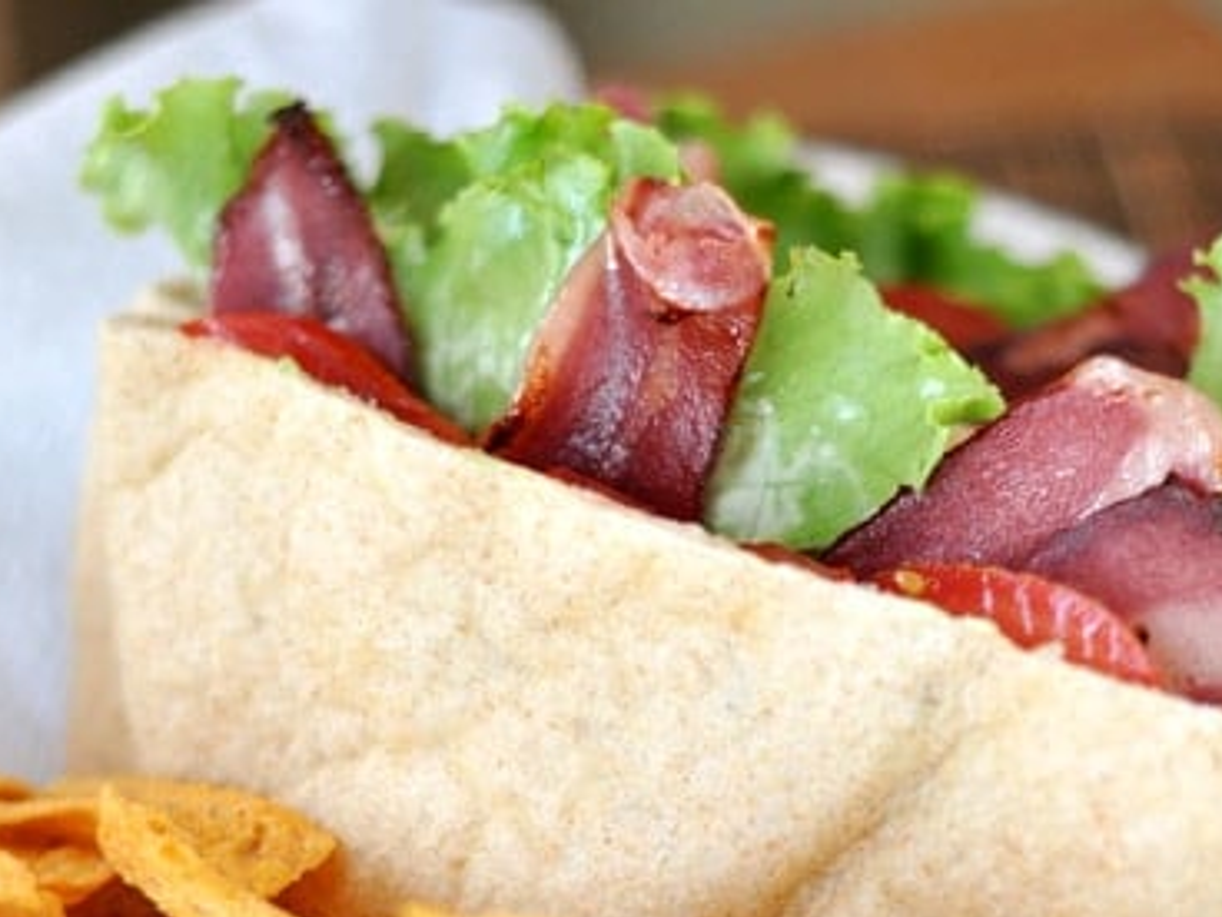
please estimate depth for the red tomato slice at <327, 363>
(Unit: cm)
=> 45.7cm
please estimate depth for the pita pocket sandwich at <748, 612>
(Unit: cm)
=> 42.4cm
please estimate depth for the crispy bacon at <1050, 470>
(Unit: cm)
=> 43.8cm
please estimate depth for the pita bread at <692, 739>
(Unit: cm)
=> 43.2cm
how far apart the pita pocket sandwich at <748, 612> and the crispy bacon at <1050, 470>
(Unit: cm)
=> 3.9cm
